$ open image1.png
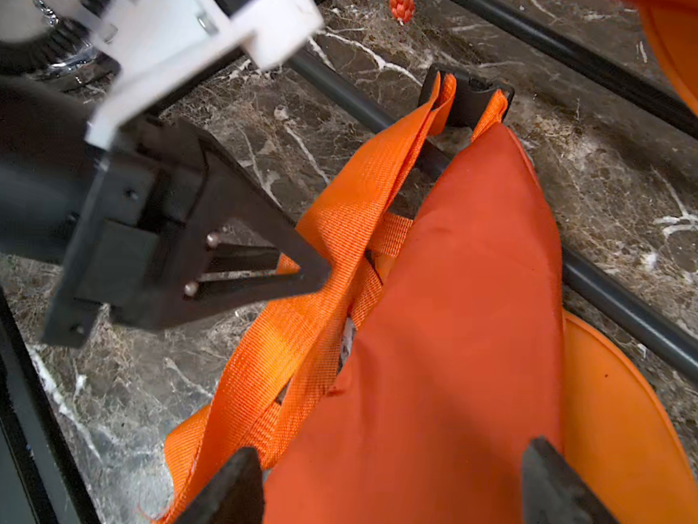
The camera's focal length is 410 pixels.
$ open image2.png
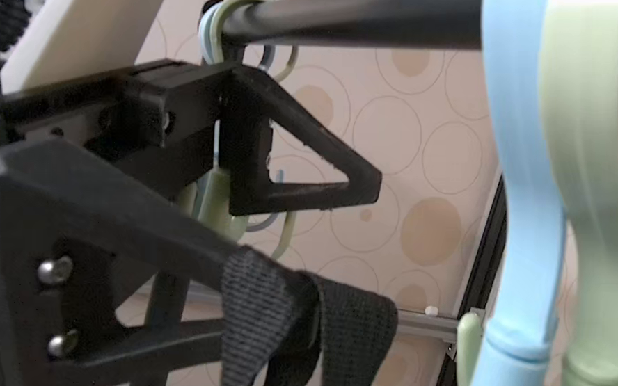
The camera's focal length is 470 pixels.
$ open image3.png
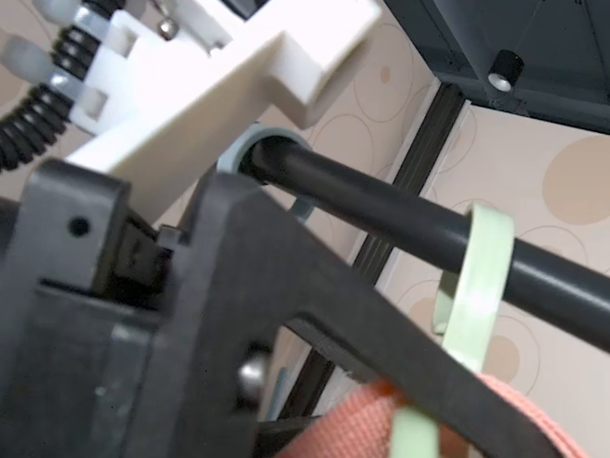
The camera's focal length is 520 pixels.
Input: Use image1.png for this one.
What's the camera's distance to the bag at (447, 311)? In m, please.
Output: 0.211
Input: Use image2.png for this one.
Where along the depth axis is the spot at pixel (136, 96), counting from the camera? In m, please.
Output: 0.182
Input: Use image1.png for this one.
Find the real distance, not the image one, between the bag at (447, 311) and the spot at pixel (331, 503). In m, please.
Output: 0.098
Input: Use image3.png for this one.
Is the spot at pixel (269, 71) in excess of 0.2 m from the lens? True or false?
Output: false
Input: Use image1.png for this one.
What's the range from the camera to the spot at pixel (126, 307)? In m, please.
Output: 0.156
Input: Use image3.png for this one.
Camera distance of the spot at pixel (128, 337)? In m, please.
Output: 0.073
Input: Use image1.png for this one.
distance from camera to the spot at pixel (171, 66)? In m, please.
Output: 0.139
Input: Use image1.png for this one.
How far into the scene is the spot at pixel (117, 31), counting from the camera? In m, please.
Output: 0.134
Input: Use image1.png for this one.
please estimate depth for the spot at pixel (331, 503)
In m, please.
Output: 0.191
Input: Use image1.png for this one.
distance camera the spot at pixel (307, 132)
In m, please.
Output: 0.341
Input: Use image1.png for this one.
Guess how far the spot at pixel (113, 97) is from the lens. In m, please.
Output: 0.141
